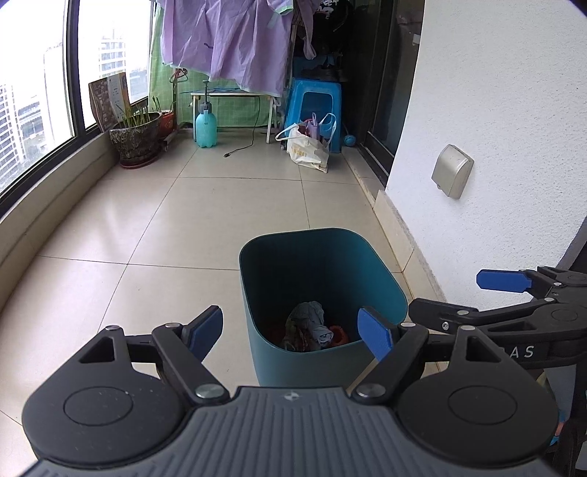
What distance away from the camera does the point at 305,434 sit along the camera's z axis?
45 mm

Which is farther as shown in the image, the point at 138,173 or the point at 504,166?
the point at 138,173

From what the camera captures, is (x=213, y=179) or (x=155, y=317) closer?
(x=155, y=317)

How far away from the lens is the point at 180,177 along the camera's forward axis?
112.6cm

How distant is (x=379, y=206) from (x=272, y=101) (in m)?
0.849

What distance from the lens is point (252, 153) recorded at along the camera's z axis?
137.7 cm

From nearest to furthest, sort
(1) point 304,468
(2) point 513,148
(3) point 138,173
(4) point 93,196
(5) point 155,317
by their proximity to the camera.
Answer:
(1) point 304,468
(2) point 513,148
(5) point 155,317
(4) point 93,196
(3) point 138,173

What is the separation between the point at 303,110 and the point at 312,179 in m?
0.441

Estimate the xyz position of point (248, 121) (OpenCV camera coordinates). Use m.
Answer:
(-0.270, -0.755, 1.574)

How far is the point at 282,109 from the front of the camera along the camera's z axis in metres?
1.398

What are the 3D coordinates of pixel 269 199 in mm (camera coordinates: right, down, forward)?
(-87, -165, 1038)

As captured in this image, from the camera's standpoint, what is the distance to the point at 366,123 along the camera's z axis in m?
1.358

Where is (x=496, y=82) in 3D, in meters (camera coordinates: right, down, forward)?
(0.386, -0.303, 0.335)

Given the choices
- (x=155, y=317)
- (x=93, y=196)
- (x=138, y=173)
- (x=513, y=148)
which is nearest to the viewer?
(x=513, y=148)

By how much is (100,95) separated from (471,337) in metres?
1.613

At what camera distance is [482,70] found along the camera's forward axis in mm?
365

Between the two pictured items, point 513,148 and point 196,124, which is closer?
point 513,148

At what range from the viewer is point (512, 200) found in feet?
1.175

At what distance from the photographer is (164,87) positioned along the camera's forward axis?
134.6cm

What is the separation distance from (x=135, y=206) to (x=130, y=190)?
145 mm

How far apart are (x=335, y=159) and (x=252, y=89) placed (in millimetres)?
566

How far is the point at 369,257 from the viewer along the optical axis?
1.426 ft

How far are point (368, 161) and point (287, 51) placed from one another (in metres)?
0.696
